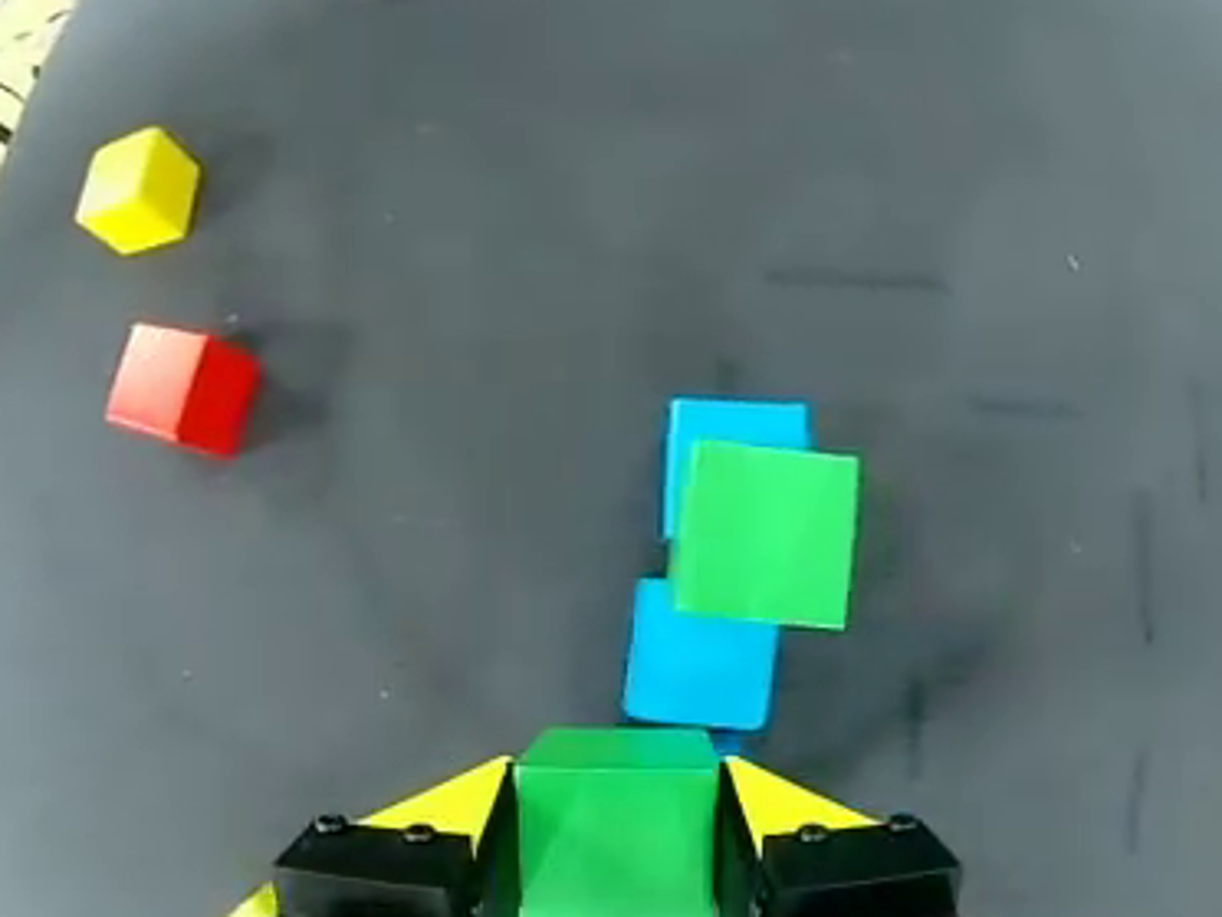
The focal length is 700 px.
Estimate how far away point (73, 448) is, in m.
0.18
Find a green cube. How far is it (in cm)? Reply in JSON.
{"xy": [615, 803], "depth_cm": 9.1}
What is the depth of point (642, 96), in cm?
18.5
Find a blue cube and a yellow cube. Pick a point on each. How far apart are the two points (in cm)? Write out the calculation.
Blue cube: at (698, 668), depth ≈ 13.9 cm
Yellow cube: at (142, 175), depth ≈ 15.6 cm
Offset in the image plane ≈ 21.7 cm
Depth offset = 15.6 - 13.9 = 1.7 cm
Distance = √(offset in the image plane² + depth offset²) = √(21.7² + 1.7²) = 21.8 cm
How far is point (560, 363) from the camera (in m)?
0.18
